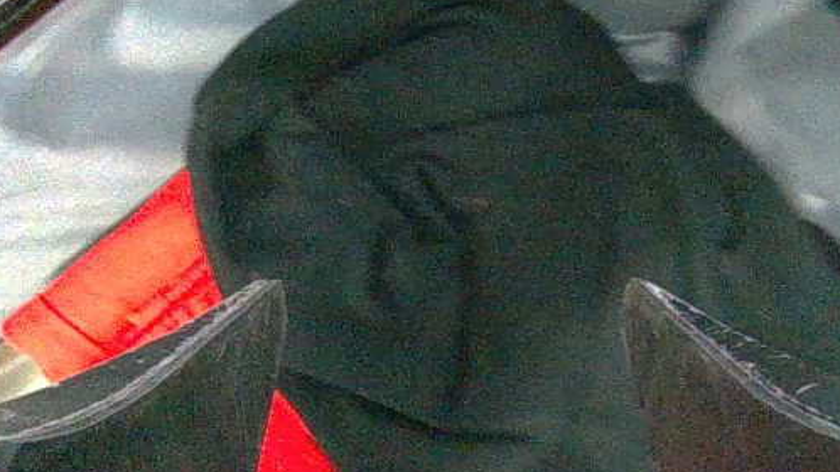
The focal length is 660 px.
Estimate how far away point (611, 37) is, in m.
0.26
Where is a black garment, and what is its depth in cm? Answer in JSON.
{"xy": [434, 149], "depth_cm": 22.6}
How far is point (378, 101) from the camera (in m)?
0.23
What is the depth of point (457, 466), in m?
0.21
